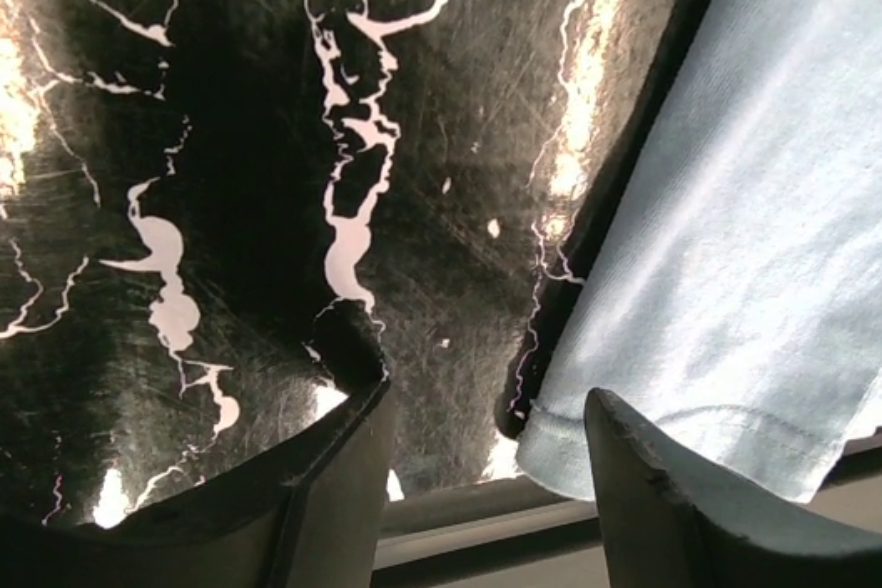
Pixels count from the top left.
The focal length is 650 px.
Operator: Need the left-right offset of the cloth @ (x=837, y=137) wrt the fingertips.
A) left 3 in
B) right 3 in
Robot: B) right 3 in
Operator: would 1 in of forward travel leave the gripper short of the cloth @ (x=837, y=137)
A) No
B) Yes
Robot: B) Yes
